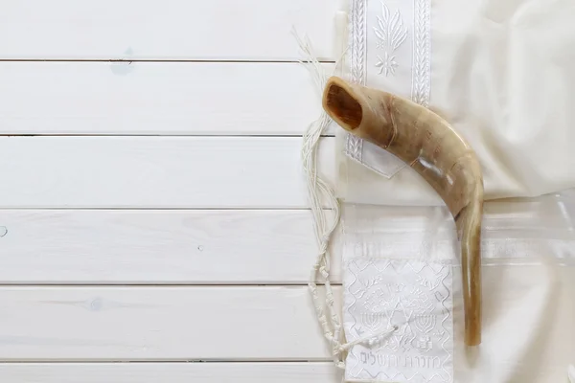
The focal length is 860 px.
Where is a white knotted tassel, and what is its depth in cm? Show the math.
Location: (323, 220)
Endpoints: (306, 39), (340, 367)
Size in the image = sqrt((340 - 306)^2 + (367 - 39)^2) = 330 px
Real size ≈ 34.5 cm
Distance from the camera = focal length * real size / size in the image = 860 * 34.5 / 330 = 89.9 cm
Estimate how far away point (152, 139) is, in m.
0.910
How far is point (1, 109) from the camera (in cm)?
91.6
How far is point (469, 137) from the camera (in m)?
0.869
